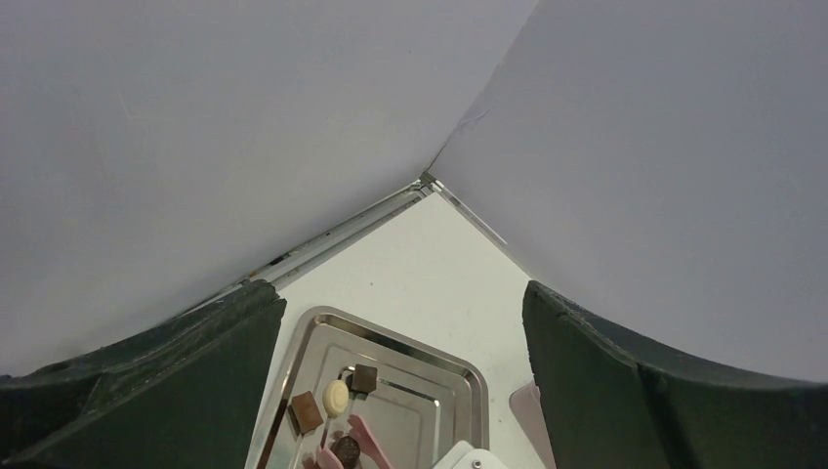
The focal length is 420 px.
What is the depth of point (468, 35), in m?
0.523
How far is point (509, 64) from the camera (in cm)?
68.8
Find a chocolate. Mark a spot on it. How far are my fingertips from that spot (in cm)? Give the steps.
Where the fingertips would meet: at (397, 288), depth ≈ 14.9 cm
Chocolate: at (303, 403), depth ≈ 42.1 cm
Forward = object depth − fingertip depth = 42.1 − 14.9 = 27.2 cm
Right of the fingertips ≈ -10.3 cm
Down from the fingertips ≈ 14.6 cm
Distance = √(forward² + right² + down²) = √(27.2² + (-10.3)² + 14.6²) = 32.5 cm
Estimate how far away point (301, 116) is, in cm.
37.8
